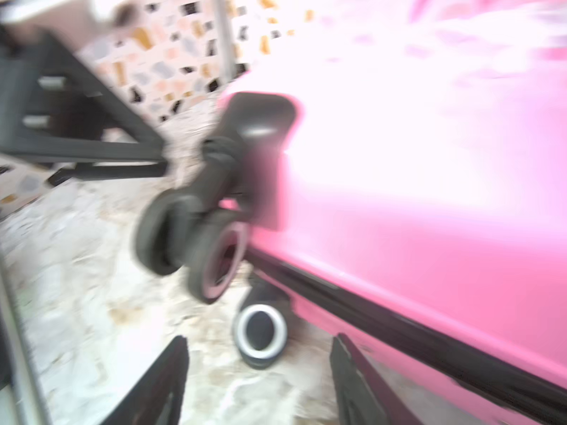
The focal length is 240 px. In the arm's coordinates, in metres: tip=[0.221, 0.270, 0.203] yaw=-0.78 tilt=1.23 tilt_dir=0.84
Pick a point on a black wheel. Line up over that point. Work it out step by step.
Black wheel: at (263, 318)
Where the gripper would land: (287, 412)
Offset right in the image ≈ -0.016 m
Offset up in the image ≈ 0.064 m
Image right, in the arm's axes = (cos(yaw), sin(yaw)) = (cos(-0.78), sin(-0.78)) = (0.711, -0.703)
Image up, in the arm's axes = (-sin(yaw), cos(yaw)) = (0.703, 0.711)
Move = offset right · image right + offset up · image up = -0.016 · (0.711, -0.703) + 0.064 · (0.703, 0.711) = (0.034, 0.057) m
New position = tip + move = (0.221, 0.270) + (0.034, 0.057) = (0.255, 0.327) m
Distance to move = √(0.034² + 0.057²) = 0.066 m
Lined up already (within 0.02 m)? 0.066 ≥ 0.02, so no
